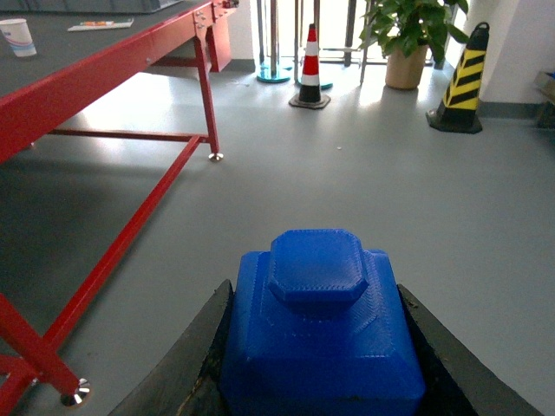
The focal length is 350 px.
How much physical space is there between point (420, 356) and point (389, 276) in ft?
0.069

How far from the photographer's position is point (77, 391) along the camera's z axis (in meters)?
1.004

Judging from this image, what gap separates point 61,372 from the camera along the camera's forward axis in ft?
3.099

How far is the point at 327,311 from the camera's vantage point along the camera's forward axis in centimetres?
7.2

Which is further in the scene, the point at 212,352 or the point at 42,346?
the point at 42,346

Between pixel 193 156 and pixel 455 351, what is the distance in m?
2.219

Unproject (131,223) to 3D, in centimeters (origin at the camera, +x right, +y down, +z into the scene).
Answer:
(-63.7, 2.8, 144.3)

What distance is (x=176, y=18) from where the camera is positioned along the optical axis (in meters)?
1.318

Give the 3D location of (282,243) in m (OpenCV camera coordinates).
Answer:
(-0.001, 0.006, 0.082)

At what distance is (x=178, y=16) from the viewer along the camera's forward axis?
1.343m

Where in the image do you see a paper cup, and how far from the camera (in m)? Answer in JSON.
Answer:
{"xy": [17, 36], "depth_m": 0.910}

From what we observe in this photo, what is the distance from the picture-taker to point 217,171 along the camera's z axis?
2.020m

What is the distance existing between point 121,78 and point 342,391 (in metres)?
1.165

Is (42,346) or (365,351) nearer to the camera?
(365,351)

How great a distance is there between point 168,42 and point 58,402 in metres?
1.237

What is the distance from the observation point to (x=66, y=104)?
2.863 feet

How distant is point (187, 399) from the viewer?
2.44 inches
